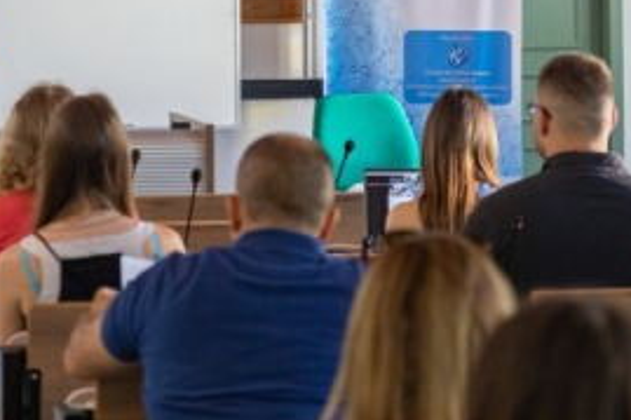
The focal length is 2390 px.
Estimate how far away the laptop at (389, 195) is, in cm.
644.9
